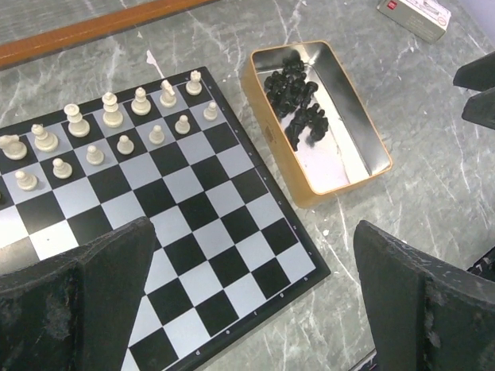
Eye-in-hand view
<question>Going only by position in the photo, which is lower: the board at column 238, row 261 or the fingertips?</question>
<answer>The board at column 238, row 261.</answer>
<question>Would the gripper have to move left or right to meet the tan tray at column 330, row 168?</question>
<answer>Right.</answer>
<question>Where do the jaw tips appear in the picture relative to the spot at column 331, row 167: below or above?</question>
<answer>Below.</answer>
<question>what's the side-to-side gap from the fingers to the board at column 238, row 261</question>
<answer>2.3cm left.</answer>
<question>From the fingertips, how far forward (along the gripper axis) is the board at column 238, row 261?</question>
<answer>7.5cm.</answer>
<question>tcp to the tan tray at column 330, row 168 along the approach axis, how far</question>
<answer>20.7cm.</answer>
